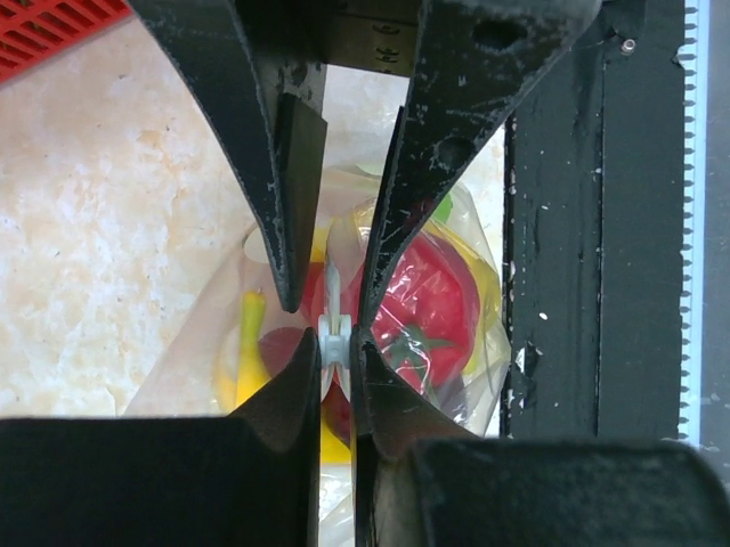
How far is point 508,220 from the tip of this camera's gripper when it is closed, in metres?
0.251

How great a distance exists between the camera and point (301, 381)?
9.9cm

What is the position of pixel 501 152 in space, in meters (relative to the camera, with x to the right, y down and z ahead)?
(0.099, -0.089, 0.366)

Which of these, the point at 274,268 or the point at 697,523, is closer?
the point at 697,523

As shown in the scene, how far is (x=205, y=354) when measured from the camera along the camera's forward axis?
388mm

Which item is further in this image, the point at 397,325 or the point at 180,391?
the point at 180,391

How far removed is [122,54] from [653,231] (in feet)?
1.404

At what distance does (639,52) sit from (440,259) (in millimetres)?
250

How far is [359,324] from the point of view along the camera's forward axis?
154 mm

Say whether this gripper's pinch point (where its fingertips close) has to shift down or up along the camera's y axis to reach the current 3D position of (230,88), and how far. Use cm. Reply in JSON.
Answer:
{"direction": "up", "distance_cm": 5.5}

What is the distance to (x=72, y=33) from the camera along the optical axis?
1.211ft

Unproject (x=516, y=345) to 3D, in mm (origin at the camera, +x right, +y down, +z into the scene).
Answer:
(110, 53, 365)

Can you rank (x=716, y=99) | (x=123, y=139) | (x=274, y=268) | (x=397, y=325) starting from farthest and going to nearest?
(x=123, y=139) → (x=716, y=99) → (x=397, y=325) → (x=274, y=268)

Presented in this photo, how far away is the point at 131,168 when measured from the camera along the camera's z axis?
0.391 metres

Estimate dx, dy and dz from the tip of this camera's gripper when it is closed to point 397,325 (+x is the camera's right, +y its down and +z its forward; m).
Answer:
(0.022, 0.004, 0.074)

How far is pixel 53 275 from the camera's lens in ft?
1.307

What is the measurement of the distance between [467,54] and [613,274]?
1.059 ft

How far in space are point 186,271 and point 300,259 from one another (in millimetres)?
268

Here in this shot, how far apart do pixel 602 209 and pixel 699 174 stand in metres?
0.067

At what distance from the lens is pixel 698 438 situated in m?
0.349

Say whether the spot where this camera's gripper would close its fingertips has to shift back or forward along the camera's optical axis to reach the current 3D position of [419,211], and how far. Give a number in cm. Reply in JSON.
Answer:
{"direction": "back", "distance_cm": 3.3}

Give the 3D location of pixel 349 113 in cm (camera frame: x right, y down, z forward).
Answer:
(-1.2, -12.2, 37.5)

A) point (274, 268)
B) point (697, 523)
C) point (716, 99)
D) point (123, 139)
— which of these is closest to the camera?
point (697, 523)

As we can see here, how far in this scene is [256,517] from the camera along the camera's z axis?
0.138 ft

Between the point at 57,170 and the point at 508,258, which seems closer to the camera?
the point at 508,258

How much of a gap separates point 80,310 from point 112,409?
0.284 ft

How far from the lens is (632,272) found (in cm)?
35.2
